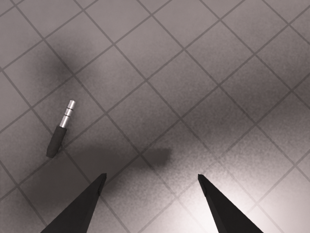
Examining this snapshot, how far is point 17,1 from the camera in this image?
243 mm

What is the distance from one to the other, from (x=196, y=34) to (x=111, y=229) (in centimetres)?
22.1

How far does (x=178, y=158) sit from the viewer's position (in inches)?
8.37

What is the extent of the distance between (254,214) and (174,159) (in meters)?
0.09

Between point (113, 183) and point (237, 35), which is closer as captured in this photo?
point (113, 183)

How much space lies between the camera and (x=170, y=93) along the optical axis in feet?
0.74

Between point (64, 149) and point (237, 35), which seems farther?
point (237, 35)

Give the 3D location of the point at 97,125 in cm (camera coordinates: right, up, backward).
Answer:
(-5.9, -0.9, -21.8)

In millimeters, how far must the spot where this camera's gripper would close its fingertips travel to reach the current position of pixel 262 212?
126

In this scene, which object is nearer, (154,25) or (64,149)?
(64,149)

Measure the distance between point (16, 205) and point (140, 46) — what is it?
0.20 m

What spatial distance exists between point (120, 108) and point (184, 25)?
4.66 inches

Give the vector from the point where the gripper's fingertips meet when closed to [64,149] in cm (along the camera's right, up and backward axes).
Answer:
(-8.9, 1.1, -5.6)

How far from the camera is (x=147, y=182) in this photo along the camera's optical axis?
0.21 metres

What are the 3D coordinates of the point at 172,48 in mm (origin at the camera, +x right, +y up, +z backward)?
(19, 75, -234)

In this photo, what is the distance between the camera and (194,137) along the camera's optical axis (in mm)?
216

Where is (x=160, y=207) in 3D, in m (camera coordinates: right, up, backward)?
(0.005, -0.088, -0.204)

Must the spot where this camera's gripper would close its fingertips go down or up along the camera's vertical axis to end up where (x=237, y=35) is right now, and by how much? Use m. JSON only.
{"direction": "up", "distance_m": 0.134}

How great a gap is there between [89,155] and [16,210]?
0.281ft

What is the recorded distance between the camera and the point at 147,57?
0.23m

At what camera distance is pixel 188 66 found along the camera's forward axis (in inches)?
9.07

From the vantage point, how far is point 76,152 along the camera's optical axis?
0.21 m

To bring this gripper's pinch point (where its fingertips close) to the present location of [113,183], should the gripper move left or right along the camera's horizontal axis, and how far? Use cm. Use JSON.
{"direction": "left", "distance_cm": 3.9}

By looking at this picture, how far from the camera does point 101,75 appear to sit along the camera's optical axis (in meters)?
0.23

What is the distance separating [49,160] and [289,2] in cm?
31.7
